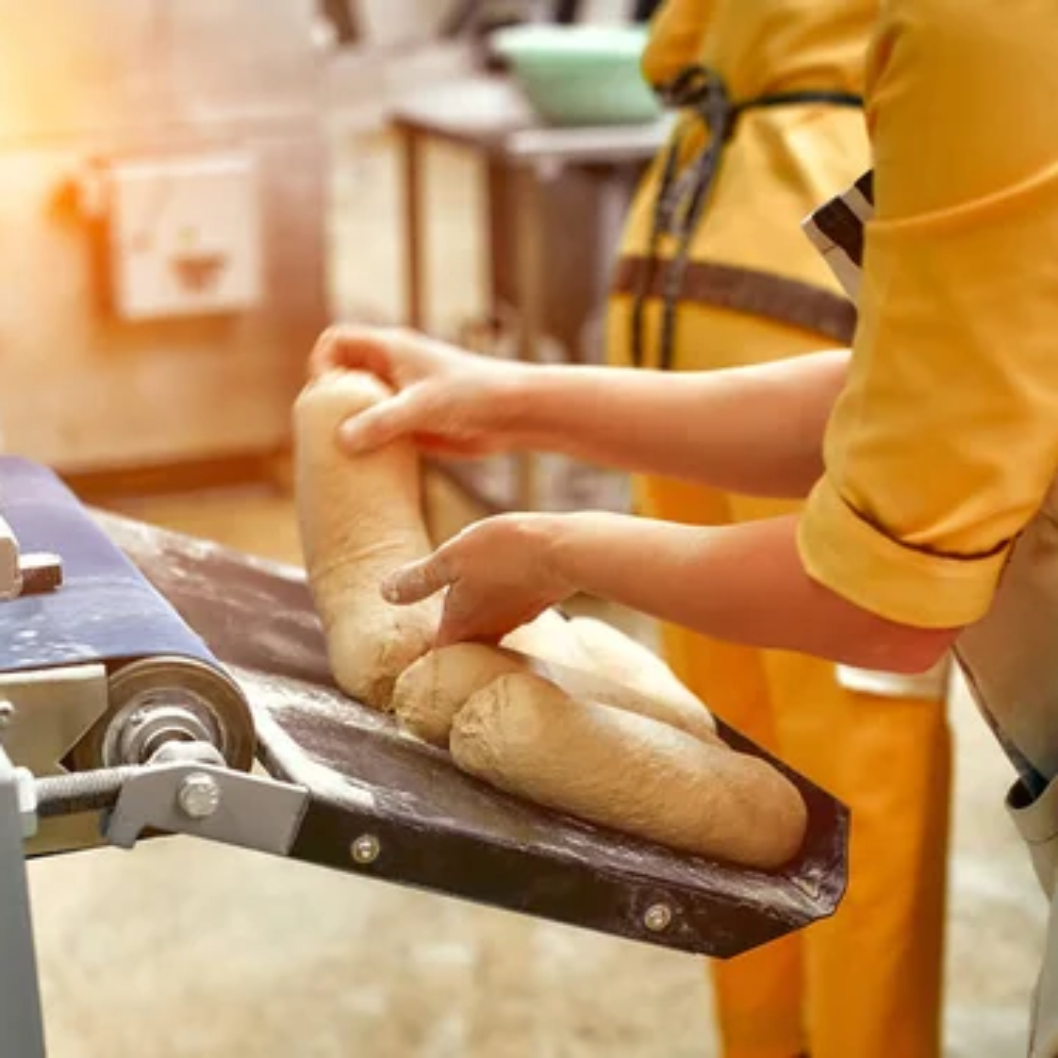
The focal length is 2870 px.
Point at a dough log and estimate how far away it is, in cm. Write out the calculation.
Location: (629, 773)
Opposite edges: (456, 717), (804, 833)
Apparent size = sqrt((804 - 456)**2 + (833 - 717)**2) = 367 px
Actual size ~ 25.8 cm
Distance = focal length * actual size / apparent size = 2870 * 25.8 / 367 = 201.8 cm
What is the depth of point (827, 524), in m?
1.838
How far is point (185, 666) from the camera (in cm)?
191.6
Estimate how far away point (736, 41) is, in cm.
269.8
